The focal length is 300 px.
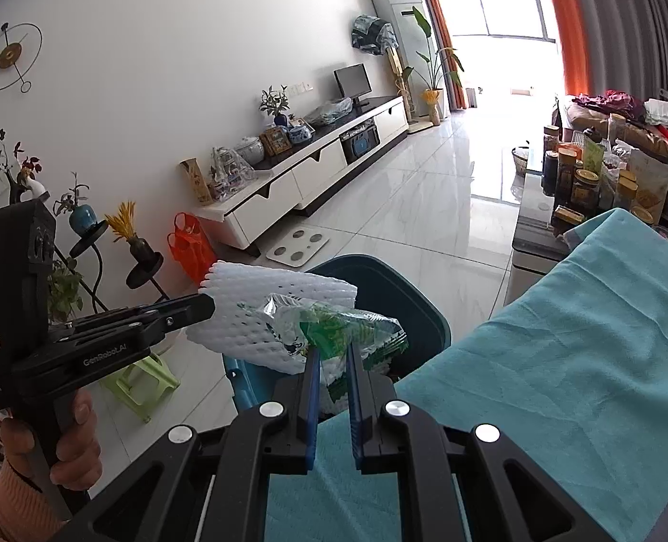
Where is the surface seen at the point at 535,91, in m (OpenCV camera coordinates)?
(2.715, -2.464, 2.699)

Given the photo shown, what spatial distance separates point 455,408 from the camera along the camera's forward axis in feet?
0.438

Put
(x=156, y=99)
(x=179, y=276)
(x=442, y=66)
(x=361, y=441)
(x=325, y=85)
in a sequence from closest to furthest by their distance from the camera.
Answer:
1. (x=361, y=441)
2. (x=156, y=99)
3. (x=179, y=276)
4. (x=325, y=85)
5. (x=442, y=66)

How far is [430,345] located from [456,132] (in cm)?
262.9

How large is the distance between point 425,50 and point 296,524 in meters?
3.220

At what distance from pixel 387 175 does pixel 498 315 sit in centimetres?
189.8

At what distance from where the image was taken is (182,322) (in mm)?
164

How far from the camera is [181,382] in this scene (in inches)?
42.48

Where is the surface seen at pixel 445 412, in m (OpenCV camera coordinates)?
(0.059, 0.074, 0.134)

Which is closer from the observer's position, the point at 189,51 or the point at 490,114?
the point at 189,51

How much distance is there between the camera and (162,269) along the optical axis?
56.35 inches

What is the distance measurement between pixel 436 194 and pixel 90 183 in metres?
1.862

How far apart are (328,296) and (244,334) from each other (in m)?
0.059

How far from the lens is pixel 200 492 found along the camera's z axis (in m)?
0.054

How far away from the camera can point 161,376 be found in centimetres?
98.8

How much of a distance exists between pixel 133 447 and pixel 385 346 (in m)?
1.326

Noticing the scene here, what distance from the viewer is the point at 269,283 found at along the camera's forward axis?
19.3 cm

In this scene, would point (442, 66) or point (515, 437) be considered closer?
point (515, 437)

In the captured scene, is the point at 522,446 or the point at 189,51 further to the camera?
the point at 189,51

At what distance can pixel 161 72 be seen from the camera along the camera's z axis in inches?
43.40

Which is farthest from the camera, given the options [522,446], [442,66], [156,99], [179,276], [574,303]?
[442,66]

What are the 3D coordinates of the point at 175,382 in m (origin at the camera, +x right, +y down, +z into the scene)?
(-0.670, 0.468, 1.050)

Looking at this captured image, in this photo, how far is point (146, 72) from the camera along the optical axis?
1038mm
